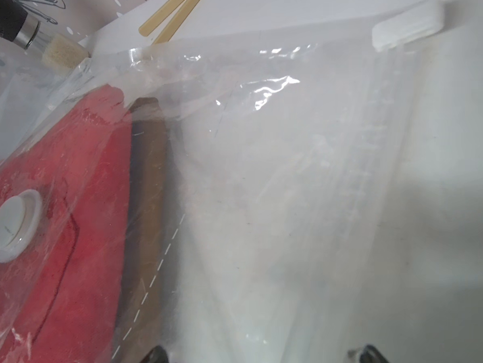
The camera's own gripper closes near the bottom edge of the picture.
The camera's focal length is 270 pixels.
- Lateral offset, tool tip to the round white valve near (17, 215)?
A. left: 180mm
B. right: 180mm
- A.
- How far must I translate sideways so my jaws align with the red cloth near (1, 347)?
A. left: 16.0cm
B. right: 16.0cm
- A.
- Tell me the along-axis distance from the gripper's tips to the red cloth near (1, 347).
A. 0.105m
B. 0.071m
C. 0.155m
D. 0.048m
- D.
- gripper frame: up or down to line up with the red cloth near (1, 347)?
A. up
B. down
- B.
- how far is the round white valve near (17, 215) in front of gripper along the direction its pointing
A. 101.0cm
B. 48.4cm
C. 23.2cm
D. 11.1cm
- D.
